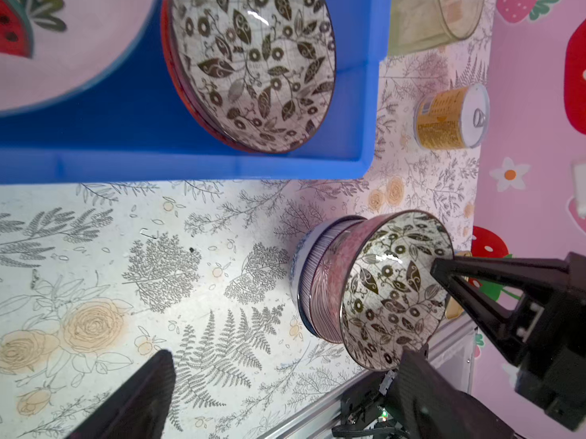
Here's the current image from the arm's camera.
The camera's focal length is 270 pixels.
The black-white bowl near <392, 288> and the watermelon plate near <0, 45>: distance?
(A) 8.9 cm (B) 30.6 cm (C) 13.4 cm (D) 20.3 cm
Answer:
B
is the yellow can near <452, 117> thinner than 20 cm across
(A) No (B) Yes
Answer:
B
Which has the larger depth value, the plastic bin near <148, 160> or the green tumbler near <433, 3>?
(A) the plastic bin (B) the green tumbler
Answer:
B
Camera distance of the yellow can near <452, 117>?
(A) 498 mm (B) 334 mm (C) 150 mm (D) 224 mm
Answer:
B
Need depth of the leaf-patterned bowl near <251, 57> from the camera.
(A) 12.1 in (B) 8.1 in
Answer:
B
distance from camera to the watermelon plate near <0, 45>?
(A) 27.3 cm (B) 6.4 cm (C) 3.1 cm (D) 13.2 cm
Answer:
D
